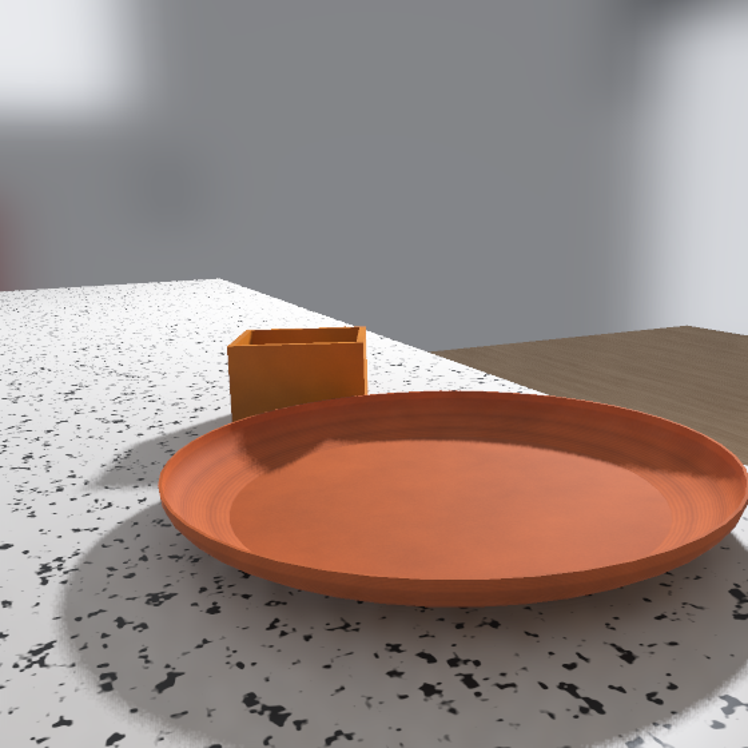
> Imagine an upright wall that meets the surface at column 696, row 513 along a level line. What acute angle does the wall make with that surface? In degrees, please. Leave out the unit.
68
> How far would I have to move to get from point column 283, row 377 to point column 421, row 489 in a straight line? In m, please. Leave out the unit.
0.127
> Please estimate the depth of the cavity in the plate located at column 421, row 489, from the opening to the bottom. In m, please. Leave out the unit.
0.018
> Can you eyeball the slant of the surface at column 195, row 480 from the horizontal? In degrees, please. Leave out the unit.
33
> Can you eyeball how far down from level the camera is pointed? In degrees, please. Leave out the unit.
12
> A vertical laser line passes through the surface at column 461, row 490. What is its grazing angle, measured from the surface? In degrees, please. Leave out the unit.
90
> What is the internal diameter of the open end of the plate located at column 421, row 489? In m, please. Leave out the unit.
0.219
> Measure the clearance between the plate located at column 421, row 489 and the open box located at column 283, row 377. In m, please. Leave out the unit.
0.007
